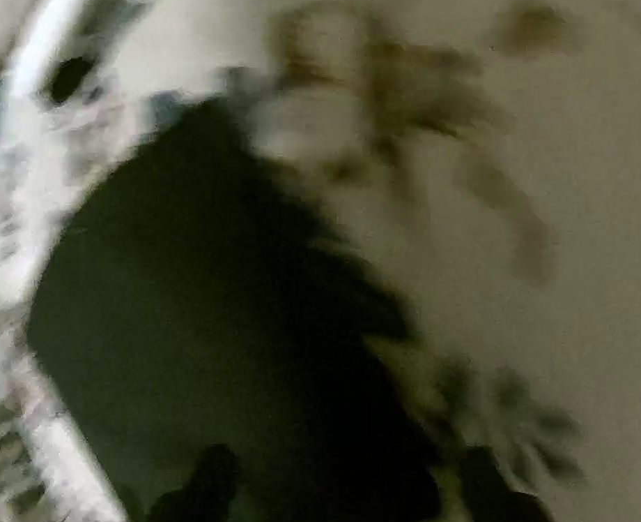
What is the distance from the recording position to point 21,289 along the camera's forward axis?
49.5 centimetres

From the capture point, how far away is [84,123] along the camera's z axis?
1.019 feet

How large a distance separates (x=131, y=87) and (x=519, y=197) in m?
0.258

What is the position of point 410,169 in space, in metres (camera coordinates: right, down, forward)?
(0.033, -0.035, 0.155)

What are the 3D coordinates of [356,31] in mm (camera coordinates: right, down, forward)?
(13, -96, 160)

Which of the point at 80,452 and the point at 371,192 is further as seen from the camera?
the point at 80,452

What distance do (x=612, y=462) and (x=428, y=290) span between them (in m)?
0.096

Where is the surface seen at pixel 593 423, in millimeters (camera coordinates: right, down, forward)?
(96, 53, 119)

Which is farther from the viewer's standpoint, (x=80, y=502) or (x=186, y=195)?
(x=80, y=502)

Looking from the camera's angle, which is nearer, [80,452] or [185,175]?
[185,175]

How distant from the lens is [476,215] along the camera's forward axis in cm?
14.1

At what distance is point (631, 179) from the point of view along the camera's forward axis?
10.6 centimetres

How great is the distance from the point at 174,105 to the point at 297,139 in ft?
0.325

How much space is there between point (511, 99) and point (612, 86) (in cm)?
3.5

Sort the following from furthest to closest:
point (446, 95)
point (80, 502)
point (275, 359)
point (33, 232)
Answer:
point (80, 502) > point (33, 232) > point (275, 359) > point (446, 95)

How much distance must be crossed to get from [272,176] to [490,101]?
0.336ft

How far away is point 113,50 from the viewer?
26.7 centimetres

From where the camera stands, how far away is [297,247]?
0.192 meters

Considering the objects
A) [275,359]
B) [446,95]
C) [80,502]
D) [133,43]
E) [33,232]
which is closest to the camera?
[446,95]

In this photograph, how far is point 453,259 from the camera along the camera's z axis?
14.9cm

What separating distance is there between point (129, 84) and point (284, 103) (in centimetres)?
15.2

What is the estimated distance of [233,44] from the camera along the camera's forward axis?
0.201m

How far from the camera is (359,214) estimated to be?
171 millimetres
